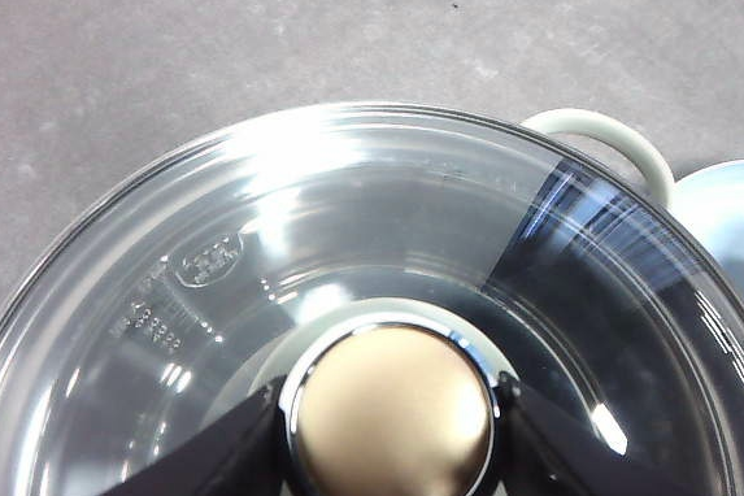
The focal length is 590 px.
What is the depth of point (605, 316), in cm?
20.1
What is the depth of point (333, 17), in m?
0.409
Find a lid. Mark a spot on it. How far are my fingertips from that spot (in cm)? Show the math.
Where the fingertips would meet: at (396, 417), depth ≈ 12.3 cm
Lid: at (253, 239), depth ≈ 20.8 cm
Forward = object depth - fingertip depth = 20.8 - 12.3 = 8.5 cm
Right of the fingertips ≈ -4.9 cm
Down from the fingertips ≈ -4.2 cm
Straight-line distance = sqrt(forward^2 + right^2 + down^2) = sqrt(8.5^2 + (-4.9)^2 + (-4.2)^2) = 10.7 cm
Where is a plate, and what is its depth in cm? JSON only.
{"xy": [738, 204], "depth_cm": 35.6}
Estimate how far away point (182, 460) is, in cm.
10.5
